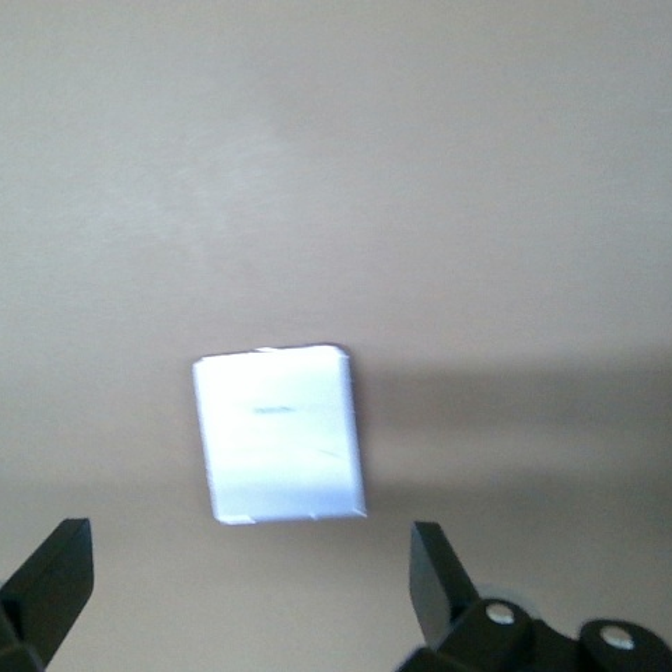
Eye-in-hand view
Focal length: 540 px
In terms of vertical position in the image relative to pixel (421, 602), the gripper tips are further up.
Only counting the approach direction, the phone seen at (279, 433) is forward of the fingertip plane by 0.11 metres.
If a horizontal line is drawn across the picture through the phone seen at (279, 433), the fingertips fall below it.
